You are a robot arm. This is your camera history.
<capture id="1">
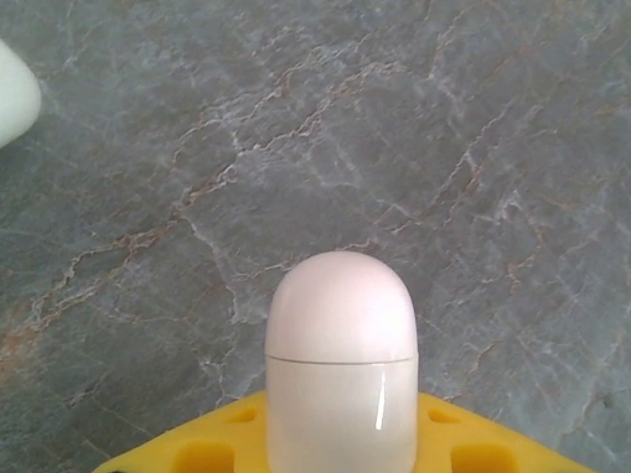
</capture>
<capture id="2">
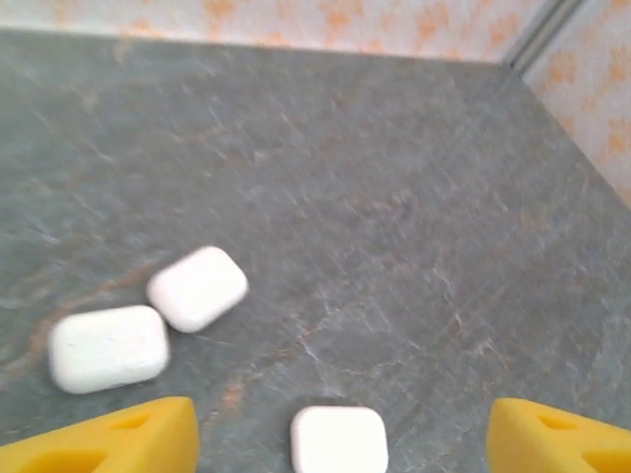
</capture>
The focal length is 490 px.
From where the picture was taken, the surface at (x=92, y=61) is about 16.5 in away.
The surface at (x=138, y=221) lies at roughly 13.6 in from the camera.
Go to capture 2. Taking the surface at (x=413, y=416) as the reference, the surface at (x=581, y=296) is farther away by 5.4 in.
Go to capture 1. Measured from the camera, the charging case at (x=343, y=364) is 2.3 in away.
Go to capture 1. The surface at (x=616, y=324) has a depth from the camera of 9.5 in.
